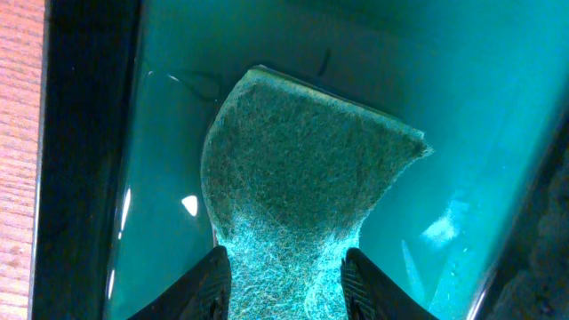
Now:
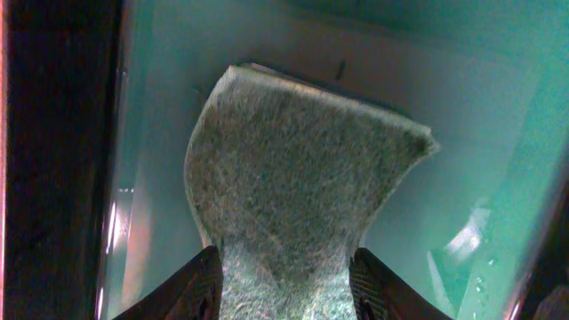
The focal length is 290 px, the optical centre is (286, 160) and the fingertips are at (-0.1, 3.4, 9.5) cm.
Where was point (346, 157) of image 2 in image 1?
[351, 157]
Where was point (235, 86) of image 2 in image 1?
[255, 90]
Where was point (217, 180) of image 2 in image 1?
[233, 174]
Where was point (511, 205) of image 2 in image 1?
[486, 200]
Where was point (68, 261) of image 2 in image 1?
[85, 245]
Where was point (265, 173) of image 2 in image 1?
[278, 170]
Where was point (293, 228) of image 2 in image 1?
[302, 220]
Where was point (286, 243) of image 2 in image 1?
[294, 233]
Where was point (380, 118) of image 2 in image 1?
[382, 123]
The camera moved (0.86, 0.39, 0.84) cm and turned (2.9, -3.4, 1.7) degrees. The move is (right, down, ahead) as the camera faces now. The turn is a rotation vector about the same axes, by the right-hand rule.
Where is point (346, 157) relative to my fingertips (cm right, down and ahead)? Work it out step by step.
In image 1: (351, 157)
Lens distortion: small
Corrected for the turn = (351, 157) rotated by (-2.9, 3.4, -1.7) degrees = (369, 170)
Parallax in x = 369 - 346 = 23 px
Pixels from centre = 369 - 286 = 83 px
Depth = (focal length * move right - pixels from centre * move ahead) / parallax = (290 * 0.86 - 83 * 0.84) / 23 = (249.4 - 69.72) / 23 = 179.68 / 23 = 7.8 cm
Right of the camera = (x - centre x) * depth / focal length = (346 - 286) * 7.8 / 290 = 1.6 cm
Down from the camera = (y - centre y) * depth / focal length = (157 - 160) * 7.8 / 290 = -0.1 cm
From the fingertips = (right, down, depth) - fingertips = (1.6, -0.1, 7.8) - (-0.1, 3.4, 9.5) = (1.7, -3.5, -1.7) cm
Would the fingertips close on that exact spot? no
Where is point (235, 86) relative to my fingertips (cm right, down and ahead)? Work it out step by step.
In image 1: (255, 90)
Lens distortion: small
Corrected for the turn = (255, 90) rotated by (-2.9, 3.4, -1.7) degrees = (271, 106)
Parallax in x = 271 - 235 = 36 px
Pixels from centre = 271 - 286 = -15 px
Depth = (focal length * move right - pixels from centre * move ahead) / parallax = (290 * 0.86 - (-15) * 0.84) / 36 = (249.4 - (-12.6)) / 36 = 262 / 36 = 7.3 cm
Right of the camera = (x - centre x) * depth / focal length = (235 - 286) * 7.3 / 290 = -1.3 cm
Down from the camera = (y - centre y) * depth / focal length = (86 - 160) * 7.3 / 290 = -1.9 cm
From the fingertips = (right, down, depth) - fingertips = (-1.3, -1.9, 7.3) - (-0.1, 3.4, 9.5) = (-1.2, -5.3, -2.2) cm
Would the fingertips close on that exact spot? no
